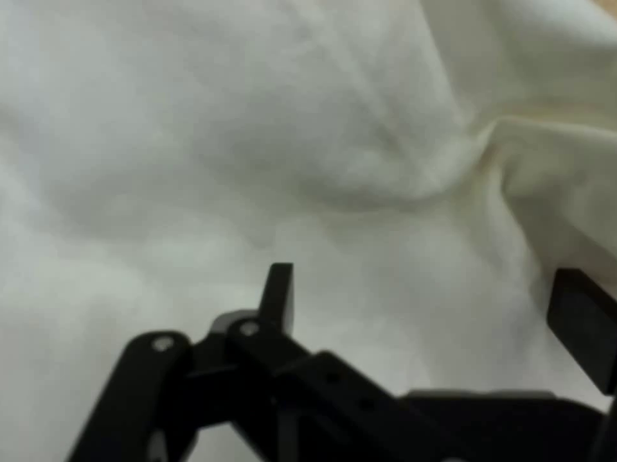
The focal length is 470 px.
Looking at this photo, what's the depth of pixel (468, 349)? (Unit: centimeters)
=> approx. 17.6cm
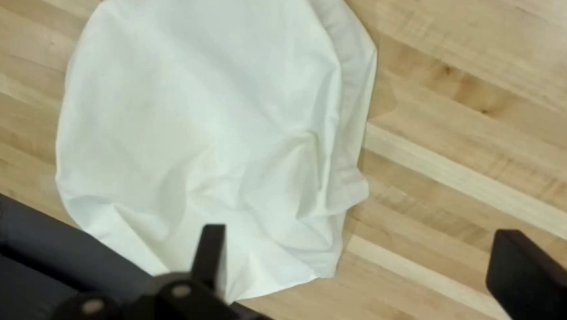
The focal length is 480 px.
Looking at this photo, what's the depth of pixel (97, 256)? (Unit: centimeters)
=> approx. 222.7cm
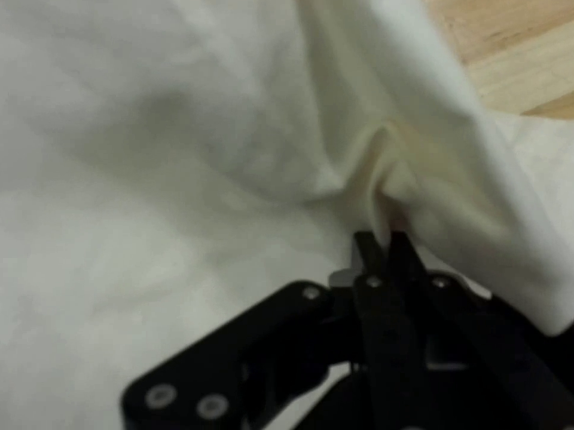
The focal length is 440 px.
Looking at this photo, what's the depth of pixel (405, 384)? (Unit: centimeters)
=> approx. 7.8cm
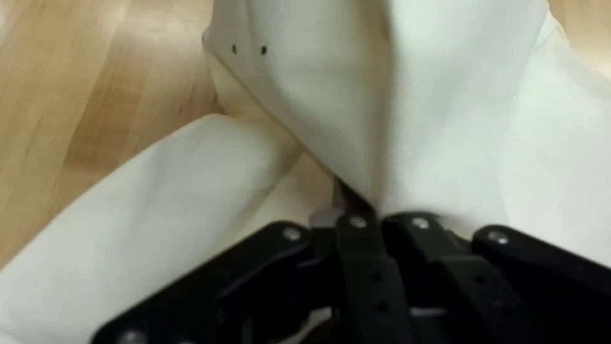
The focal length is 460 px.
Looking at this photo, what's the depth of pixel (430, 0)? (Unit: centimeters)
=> approx. 13.7cm
